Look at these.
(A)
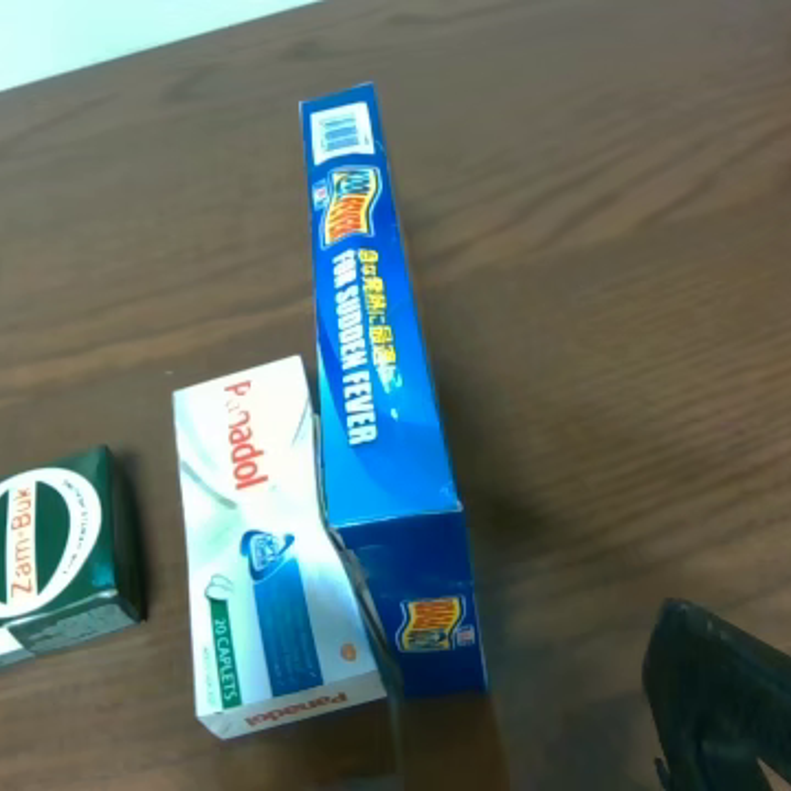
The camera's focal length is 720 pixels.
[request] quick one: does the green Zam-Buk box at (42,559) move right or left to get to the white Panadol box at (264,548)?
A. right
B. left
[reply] A.
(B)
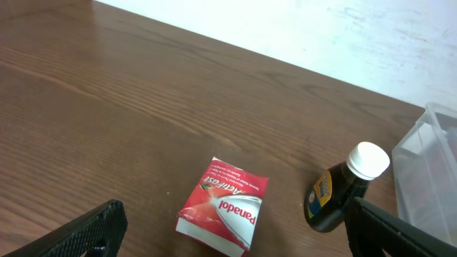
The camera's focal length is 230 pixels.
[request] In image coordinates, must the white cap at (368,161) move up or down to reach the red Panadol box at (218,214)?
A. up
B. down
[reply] B.
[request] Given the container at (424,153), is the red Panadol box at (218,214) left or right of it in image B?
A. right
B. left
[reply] B.
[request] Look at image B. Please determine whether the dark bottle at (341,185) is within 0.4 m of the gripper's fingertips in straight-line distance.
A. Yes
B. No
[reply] A.
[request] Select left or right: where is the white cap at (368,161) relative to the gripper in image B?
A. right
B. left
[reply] A.
